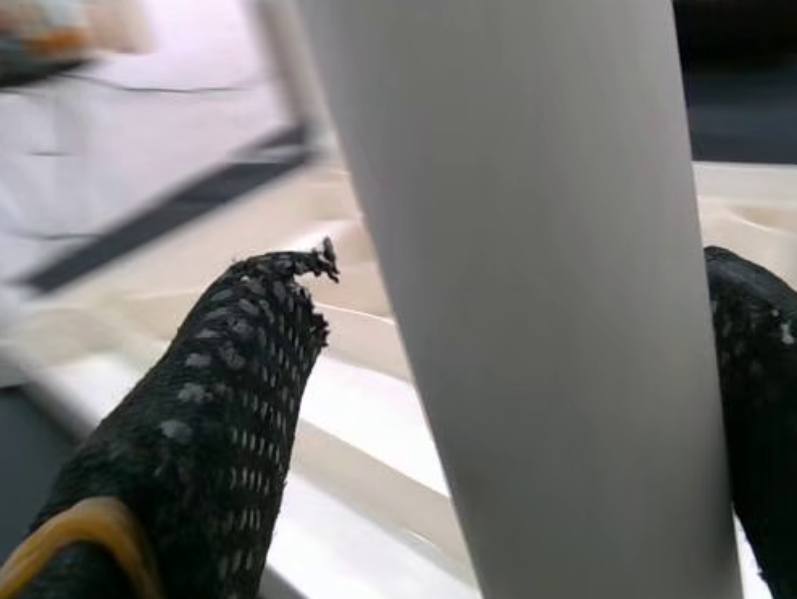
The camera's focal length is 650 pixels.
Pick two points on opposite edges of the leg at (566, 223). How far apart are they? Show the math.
Actual span ≈ 3.3 cm
Opposite edges: (377, 250), (696, 206)
Apparent span = √((696 - 377)² + (250 - 206)²) = 322 px
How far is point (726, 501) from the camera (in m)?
0.074
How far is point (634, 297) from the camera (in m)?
0.062
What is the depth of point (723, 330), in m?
0.076
